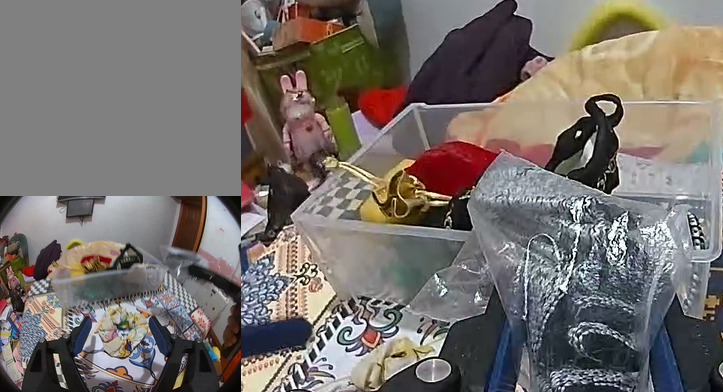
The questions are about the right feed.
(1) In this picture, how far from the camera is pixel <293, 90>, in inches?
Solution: Somewhere near 45 in.
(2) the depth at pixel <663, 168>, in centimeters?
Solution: Its depth is about 33 cm.
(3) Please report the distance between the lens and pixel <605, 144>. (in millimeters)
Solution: 241 mm.
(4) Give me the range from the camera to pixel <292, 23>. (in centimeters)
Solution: It's roughly 154 cm from the lens.
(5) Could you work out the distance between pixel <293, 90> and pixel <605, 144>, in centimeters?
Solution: Estimated: 110 cm.
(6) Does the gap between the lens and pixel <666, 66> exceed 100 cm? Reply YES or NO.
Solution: NO
